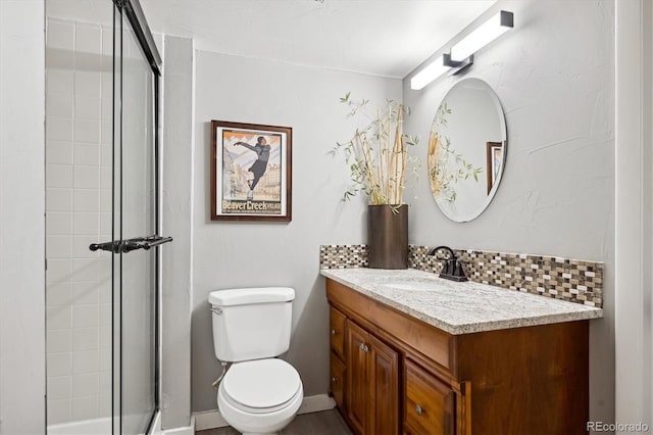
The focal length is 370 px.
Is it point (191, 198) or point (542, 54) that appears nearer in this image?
point (542, 54)

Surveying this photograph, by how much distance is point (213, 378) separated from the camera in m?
2.23

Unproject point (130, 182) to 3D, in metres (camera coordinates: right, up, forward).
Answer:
(-0.81, 0.15, 1.52)

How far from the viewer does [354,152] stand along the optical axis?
2.52 meters

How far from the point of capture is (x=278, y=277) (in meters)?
2.34

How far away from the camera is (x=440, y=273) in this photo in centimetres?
207

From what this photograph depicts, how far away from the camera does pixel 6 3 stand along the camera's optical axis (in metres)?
0.63

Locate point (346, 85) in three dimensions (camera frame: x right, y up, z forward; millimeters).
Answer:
(136, 904, 2518)

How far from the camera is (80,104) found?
1.05 m

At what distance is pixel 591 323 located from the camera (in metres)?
1.27

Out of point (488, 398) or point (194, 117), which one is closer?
point (488, 398)

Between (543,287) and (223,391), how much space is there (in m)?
1.46

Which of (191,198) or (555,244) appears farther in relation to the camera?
(191,198)

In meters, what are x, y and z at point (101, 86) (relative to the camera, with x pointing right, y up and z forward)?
(-0.74, 0.43, 1.21)

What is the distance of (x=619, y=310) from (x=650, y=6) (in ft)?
3.14

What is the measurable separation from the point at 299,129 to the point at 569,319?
1.79 meters

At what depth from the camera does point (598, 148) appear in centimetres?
128

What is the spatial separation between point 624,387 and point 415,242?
138 centimetres

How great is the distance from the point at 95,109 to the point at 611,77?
169 centimetres

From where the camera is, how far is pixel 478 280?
1.83m

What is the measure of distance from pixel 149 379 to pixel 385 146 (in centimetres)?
198

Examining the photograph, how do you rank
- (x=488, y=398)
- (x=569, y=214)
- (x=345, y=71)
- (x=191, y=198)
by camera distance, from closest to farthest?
(x=488, y=398) < (x=569, y=214) < (x=191, y=198) < (x=345, y=71)

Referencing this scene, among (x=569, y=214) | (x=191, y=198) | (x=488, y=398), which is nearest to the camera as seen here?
(x=488, y=398)
